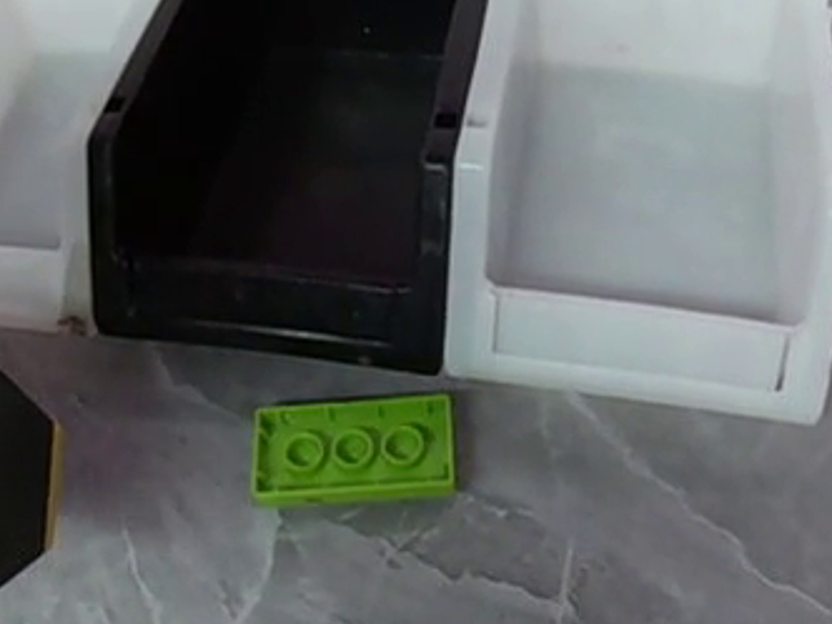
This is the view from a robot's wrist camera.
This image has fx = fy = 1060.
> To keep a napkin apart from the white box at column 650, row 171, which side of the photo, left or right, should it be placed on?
left
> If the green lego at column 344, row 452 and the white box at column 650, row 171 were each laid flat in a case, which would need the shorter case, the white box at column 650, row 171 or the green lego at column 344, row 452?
the green lego
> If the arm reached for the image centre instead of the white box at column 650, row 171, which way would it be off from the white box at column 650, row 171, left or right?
left
